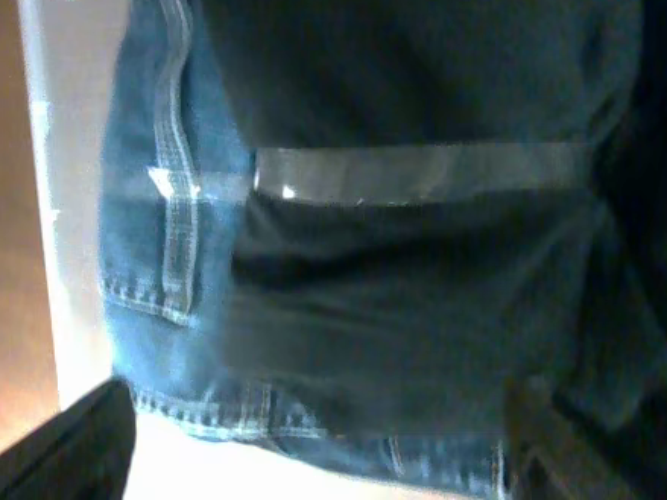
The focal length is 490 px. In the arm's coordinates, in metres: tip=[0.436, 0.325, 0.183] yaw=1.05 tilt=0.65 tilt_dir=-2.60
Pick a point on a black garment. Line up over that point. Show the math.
Black garment: pixel (403, 304)
Where the gripper would land: (425, 309)
Gap right in the picture ≈ -0.006 m
Gap up in the picture ≈ 0.001 m
Picture right, in the arm's axes = (cos(yaw), sin(yaw)) = (cos(1.05), sin(1.05)) = (0.498, 0.867)
Picture up, in the arm's axes = (-sin(yaw), cos(yaw)) = (-0.867, 0.498)
Move = gap right × picture right + gap up × picture up = -0.006 × (0.498, 0.867) + 0.001 × (-0.867, 0.498) = (-0.004, -0.005) m
New position = tip + move = (0.436, 0.325) + (-0.004, -0.005) = (0.432, 0.320) m
Length of the move = √((-0.004)² + (-0.005)²) = 0.006 m
Lined up before moving (within 0.02 m)? 0.006 < 0.02, so yes
